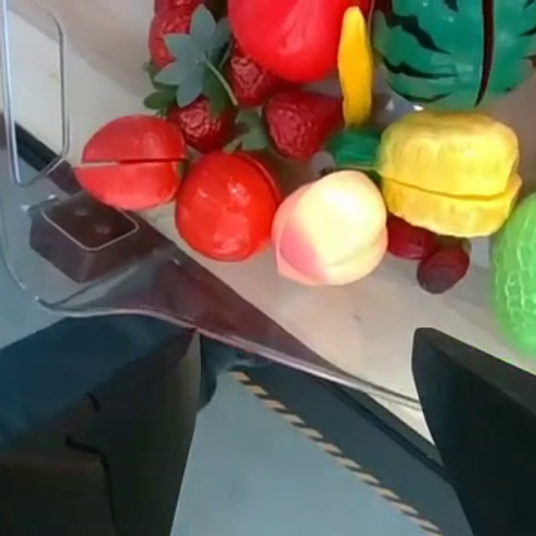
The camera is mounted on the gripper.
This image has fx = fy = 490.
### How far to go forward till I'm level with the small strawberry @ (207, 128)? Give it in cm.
~14.1cm

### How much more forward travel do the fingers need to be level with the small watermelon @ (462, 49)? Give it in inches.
~2.8in

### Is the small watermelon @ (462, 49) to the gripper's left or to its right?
right

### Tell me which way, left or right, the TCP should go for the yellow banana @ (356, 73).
right

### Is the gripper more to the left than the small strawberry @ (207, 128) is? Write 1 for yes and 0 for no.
0

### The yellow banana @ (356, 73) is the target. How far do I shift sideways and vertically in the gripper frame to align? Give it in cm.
right 2.1cm, then up 6.0cm

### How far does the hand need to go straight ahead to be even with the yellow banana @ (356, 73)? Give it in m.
~0.103m

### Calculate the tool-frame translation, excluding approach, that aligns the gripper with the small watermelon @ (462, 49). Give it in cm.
right 4.9cm, then up 6.6cm

